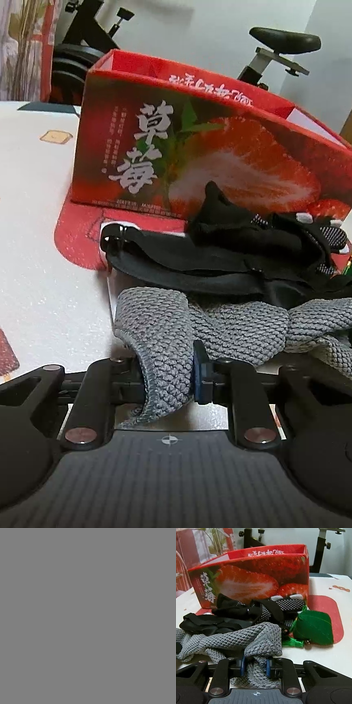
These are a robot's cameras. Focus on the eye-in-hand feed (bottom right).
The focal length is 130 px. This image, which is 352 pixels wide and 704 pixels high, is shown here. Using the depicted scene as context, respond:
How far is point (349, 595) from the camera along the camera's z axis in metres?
0.309

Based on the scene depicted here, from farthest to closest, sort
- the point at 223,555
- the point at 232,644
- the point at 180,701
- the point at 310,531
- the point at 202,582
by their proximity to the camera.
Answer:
the point at 310,531
the point at 223,555
the point at 202,582
the point at 232,644
the point at 180,701

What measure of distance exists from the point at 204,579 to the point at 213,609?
91 millimetres

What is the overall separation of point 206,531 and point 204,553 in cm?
14.9

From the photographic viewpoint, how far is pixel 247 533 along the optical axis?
88.4cm

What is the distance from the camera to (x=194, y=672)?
0.072 m

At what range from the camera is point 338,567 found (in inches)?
40.96

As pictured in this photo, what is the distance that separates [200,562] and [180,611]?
14.16 inches

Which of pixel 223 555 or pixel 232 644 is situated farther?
pixel 223 555

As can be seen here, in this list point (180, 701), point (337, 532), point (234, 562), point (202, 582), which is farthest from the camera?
point (337, 532)

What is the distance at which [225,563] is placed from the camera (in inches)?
9.86

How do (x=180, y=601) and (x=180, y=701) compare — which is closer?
(x=180, y=701)

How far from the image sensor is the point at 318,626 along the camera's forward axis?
0.174 metres

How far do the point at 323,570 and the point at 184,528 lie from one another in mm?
1169

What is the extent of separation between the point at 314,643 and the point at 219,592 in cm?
24.0

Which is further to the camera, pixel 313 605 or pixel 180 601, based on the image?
pixel 180 601

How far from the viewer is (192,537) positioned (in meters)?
0.507

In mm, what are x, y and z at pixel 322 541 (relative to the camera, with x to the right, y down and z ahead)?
(419, -533, 746)

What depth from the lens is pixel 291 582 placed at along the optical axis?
0.237m

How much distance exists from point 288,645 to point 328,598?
0.630ft

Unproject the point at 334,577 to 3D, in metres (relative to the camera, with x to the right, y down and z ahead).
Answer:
(0.282, -0.156, 0.447)

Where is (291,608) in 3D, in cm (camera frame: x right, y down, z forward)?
(5.0, -1.3, 23.3)

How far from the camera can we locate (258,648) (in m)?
0.117
